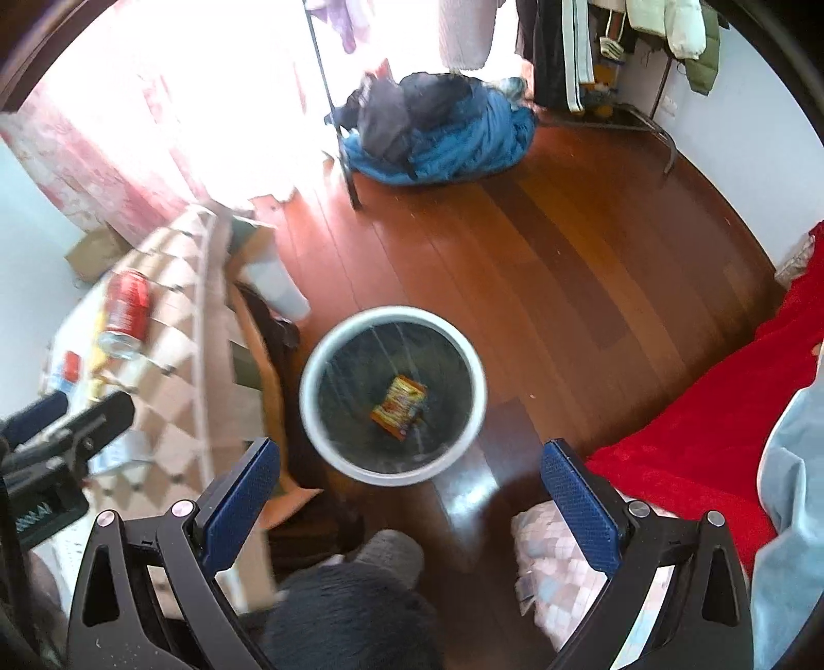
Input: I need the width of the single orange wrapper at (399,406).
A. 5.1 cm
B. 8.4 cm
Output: B
